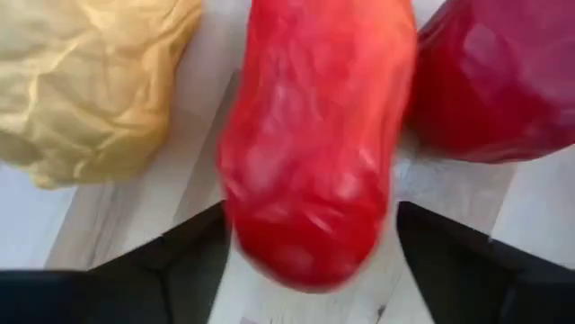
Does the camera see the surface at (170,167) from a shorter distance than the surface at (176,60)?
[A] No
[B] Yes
A
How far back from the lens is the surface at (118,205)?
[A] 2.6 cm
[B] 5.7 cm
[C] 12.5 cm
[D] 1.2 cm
C
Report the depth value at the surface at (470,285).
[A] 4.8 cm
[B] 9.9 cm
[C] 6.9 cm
C
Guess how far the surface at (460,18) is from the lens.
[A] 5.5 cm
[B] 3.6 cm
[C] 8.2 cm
C
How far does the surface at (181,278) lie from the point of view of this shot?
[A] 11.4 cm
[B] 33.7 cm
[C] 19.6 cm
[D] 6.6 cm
D
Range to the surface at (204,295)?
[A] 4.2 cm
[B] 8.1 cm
B
